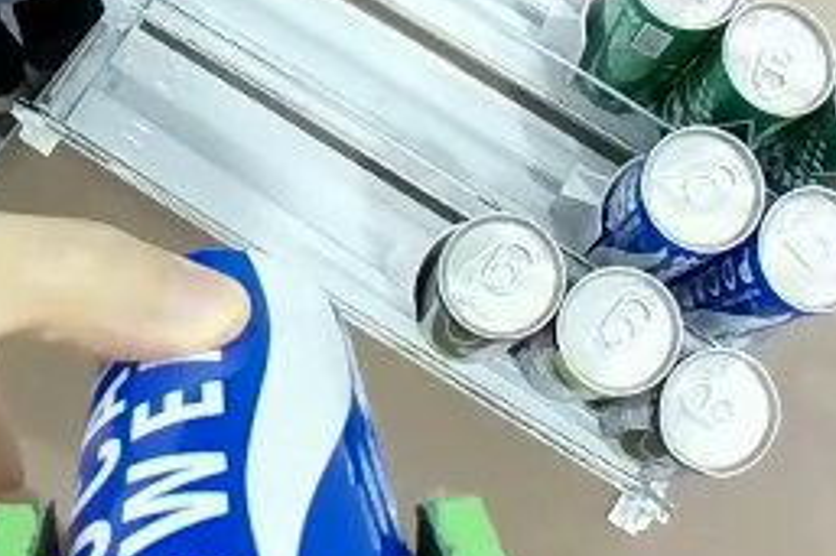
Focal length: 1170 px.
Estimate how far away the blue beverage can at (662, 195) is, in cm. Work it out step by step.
True span: about 4.9 cm
Endpoints: (639, 156), (702, 262)
Span in the image = sqrt((702 - 639)^2 + (262 - 156)^2) = 123 px
Distance from the camera = focal length * true span / span in the image = 1170 * 4.9 / 123 = 46.6 cm
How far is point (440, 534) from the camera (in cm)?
13.9
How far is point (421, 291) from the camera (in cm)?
52.5
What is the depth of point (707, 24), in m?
0.46
